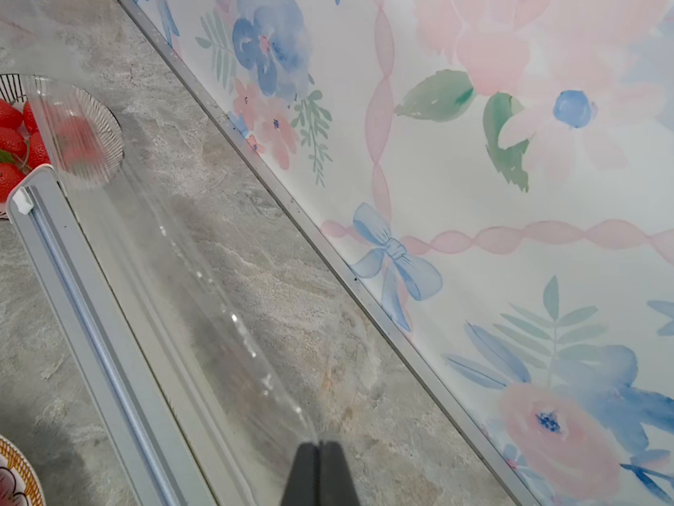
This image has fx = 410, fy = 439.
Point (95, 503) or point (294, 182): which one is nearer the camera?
In the depth comparison of point (95, 503) and point (294, 182), the closer one is point (95, 503).

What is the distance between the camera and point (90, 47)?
Point (90, 47) is at a depth of 596 mm.

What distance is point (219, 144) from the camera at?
Along the camera's viewing axis, point (219, 144) is 604 mm out.

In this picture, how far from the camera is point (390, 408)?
Point (390, 408) is at a depth of 514 mm.

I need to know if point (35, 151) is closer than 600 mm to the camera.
Yep.

